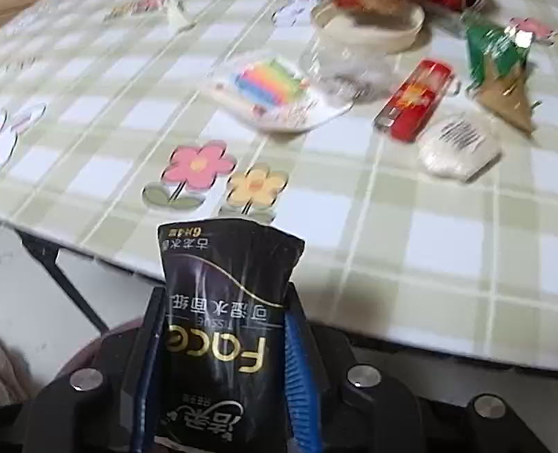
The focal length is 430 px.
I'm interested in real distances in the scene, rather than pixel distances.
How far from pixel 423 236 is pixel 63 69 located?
353 mm

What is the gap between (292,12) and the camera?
0.357m

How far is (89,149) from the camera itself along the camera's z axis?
262 millimetres

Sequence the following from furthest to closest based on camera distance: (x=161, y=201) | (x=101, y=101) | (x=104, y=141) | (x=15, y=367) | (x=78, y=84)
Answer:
(x=15, y=367) > (x=78, y=84) > (x=101, y=101) > (x=104, y=141) > (x=161, y=201)

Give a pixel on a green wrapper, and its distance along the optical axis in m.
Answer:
(495, 51), 0.230 m

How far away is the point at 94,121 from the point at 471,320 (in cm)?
27.3

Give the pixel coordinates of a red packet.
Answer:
[414, 97]

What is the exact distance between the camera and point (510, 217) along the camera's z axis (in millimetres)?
187

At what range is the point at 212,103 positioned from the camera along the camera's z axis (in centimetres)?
27.5

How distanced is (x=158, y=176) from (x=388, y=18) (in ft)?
0.769

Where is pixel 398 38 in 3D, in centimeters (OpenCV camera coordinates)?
(9.0, -13.4, 28.0)

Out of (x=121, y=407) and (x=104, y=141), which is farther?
(x=104, y=141)

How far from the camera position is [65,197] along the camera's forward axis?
234mm

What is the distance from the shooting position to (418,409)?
7.2 cm

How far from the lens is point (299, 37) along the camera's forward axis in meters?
0.321

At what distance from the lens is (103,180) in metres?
0.239

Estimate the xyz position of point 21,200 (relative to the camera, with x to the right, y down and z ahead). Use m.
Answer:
(-0.165, -0.015, 0.238)

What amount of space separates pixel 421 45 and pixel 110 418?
0.316 m

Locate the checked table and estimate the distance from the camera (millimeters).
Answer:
[430,249], 183 millimeters

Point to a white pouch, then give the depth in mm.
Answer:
(461, 145), 201 mm

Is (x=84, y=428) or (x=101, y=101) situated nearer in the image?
(x=84, y=428)

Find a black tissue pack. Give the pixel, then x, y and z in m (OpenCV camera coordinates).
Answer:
[226,333], at (-0.013, 0.027, 0.104)
